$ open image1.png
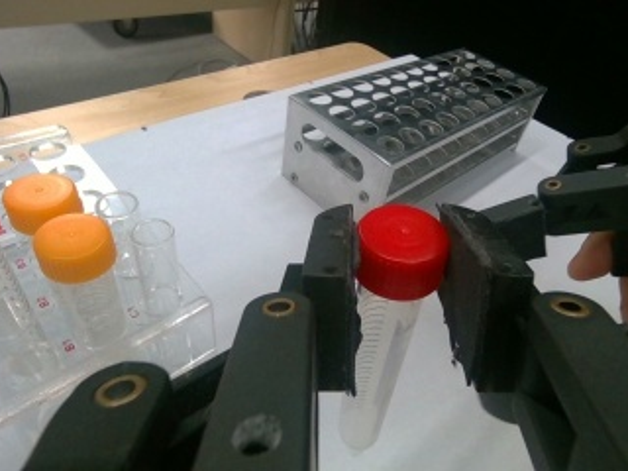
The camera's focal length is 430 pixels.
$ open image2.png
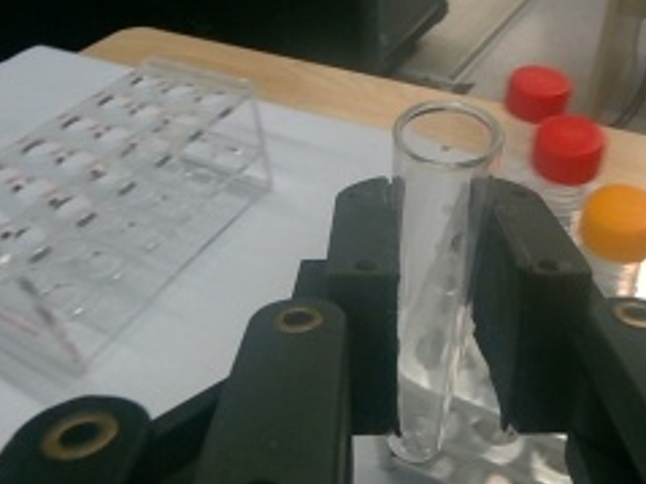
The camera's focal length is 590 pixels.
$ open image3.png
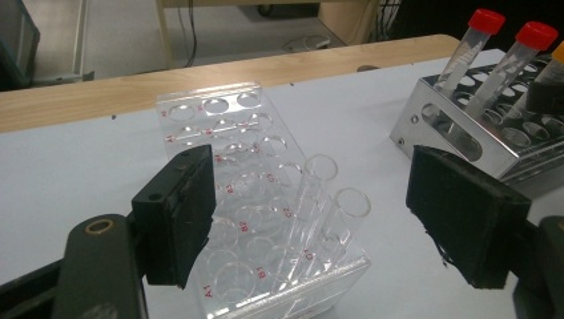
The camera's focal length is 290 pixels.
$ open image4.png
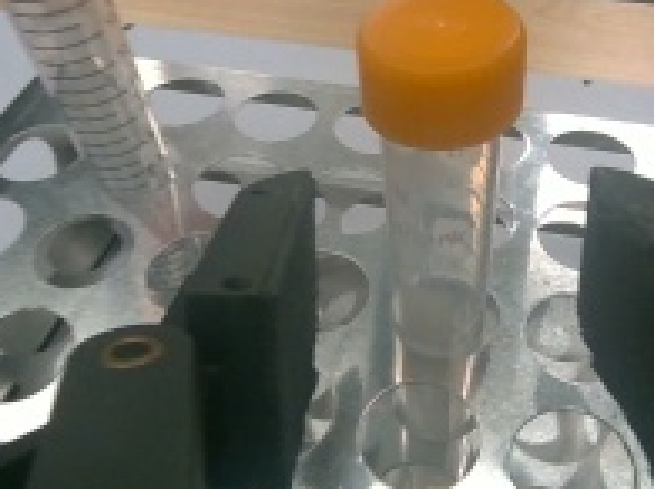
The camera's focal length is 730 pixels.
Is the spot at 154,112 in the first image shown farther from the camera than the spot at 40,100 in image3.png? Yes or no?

yes

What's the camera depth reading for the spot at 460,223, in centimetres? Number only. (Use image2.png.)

8.7

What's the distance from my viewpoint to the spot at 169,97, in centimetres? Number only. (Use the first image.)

47.1

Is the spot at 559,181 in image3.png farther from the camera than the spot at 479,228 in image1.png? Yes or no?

yes

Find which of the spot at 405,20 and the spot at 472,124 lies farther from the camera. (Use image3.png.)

spot at 405,20

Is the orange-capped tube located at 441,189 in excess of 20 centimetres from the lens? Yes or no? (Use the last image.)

no

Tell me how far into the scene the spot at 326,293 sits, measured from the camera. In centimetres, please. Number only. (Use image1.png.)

7.3

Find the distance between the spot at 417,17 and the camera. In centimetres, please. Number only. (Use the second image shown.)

185.3

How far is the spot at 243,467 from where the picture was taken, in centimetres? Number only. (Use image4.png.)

8.3

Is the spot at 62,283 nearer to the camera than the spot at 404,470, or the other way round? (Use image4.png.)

spot at 404,470

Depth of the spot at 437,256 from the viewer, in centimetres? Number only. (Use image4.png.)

10.6

